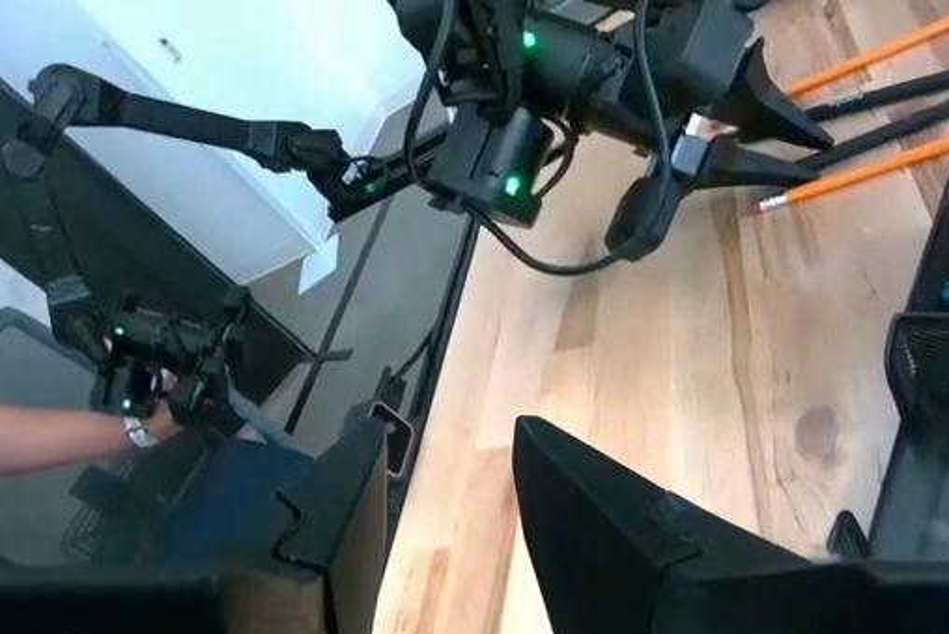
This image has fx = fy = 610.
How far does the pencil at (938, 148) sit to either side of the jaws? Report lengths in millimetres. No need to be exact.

Should be 285 mm right.

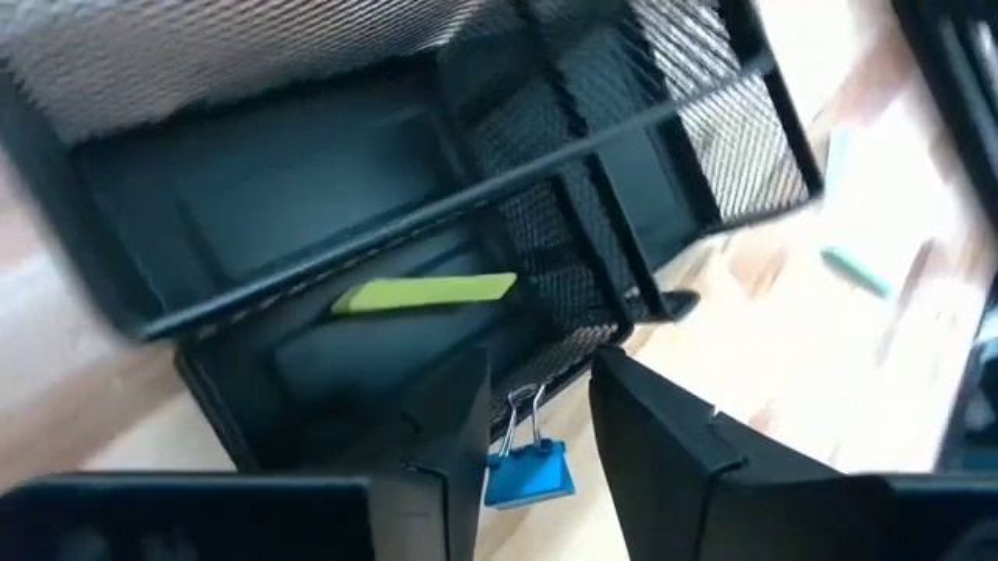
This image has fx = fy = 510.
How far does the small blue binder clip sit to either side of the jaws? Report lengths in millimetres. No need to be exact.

Should be 3 mm left.

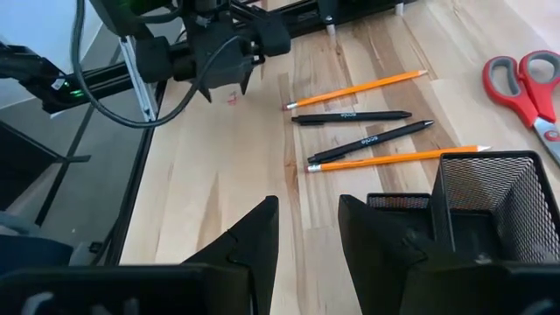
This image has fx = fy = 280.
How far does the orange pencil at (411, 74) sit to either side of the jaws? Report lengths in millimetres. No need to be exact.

Should be 149 mm right.

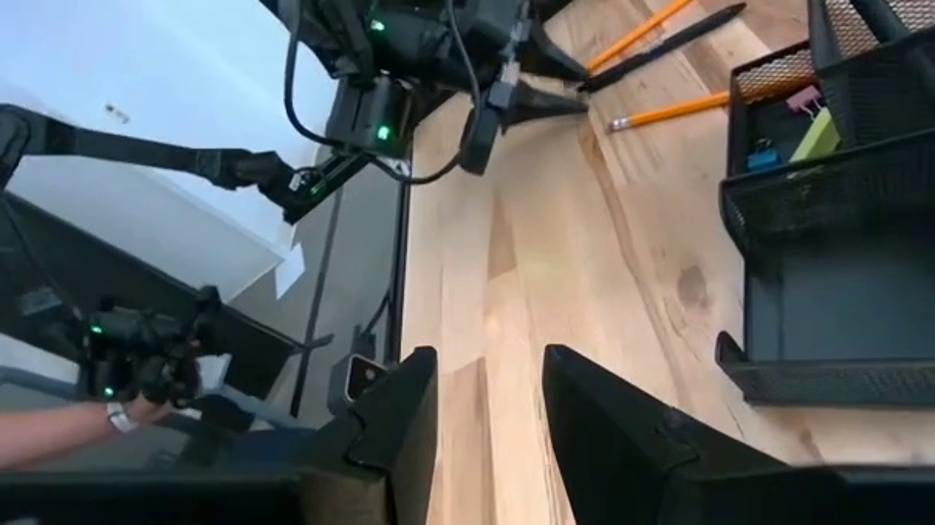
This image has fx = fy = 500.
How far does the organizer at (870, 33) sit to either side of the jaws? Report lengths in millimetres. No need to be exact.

Should be 184 mm right.

